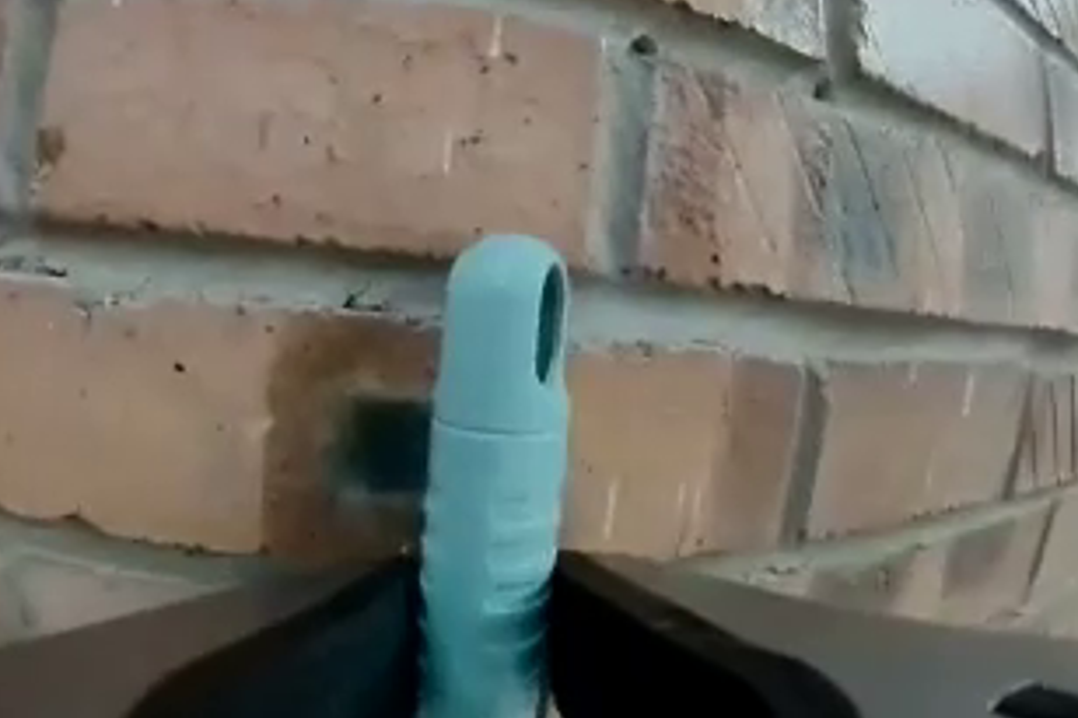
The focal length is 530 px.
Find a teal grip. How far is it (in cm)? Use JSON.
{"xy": [502, 387], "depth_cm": 8.7}
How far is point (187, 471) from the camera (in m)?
0.091
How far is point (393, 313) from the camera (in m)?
0.097
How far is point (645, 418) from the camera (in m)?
0.109
